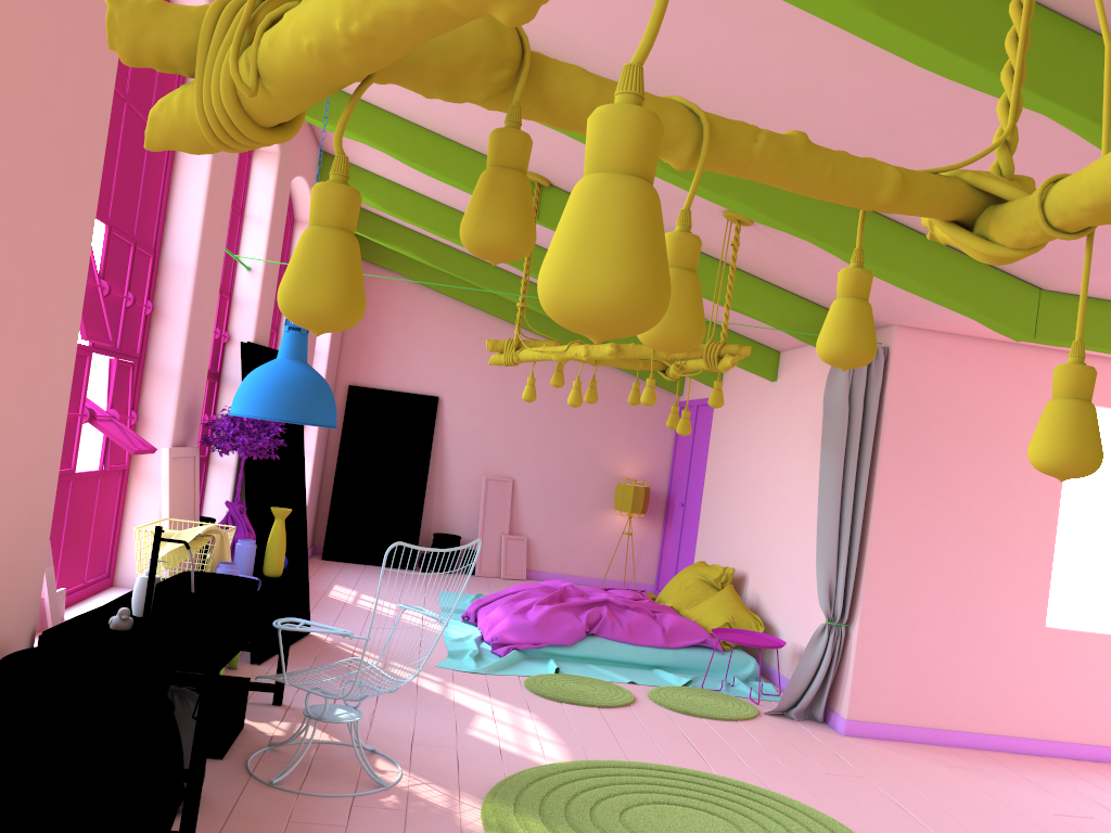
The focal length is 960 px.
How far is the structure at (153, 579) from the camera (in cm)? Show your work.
Opposite edges: (158, 525), (150, 617)
Physical span ~ 38.4 cm
Apparent span = sqrt((158 - 150)**2 + (617 - 525)**2) = 92 px
Distance from the camera = focal length * physical span / apparent span = 960 * 38.4 / 92 = 400.7 cm
